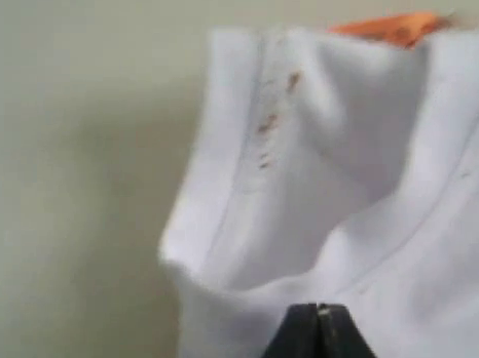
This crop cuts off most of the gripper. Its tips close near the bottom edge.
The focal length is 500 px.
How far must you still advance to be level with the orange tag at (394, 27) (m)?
~0.093 m

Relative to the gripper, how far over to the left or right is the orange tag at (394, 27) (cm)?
right: 2.7 cm

